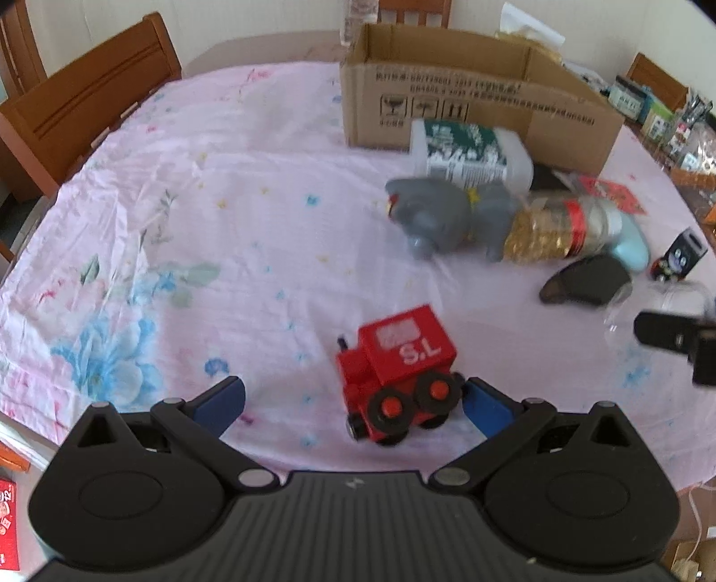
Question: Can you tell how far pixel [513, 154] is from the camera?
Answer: 19.4 cm

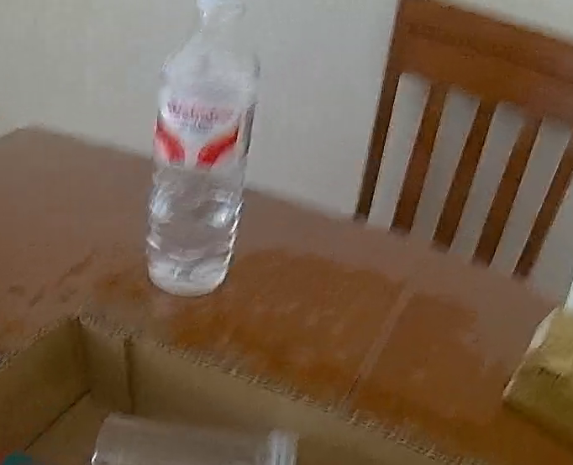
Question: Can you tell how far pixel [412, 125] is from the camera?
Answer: 111.0 cm

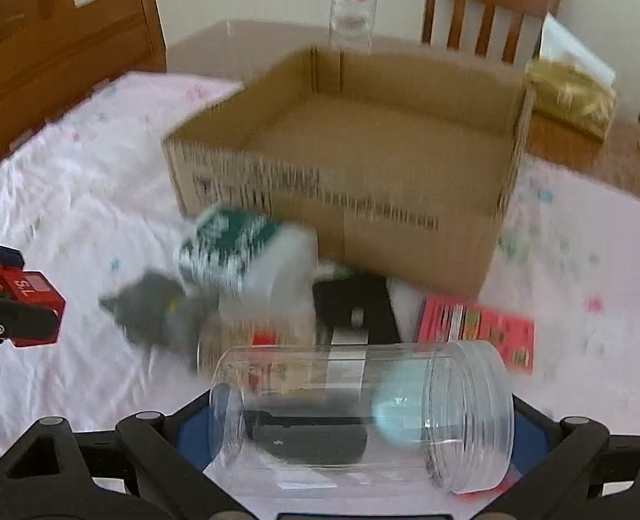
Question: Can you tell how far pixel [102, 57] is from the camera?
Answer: 63.3 cm

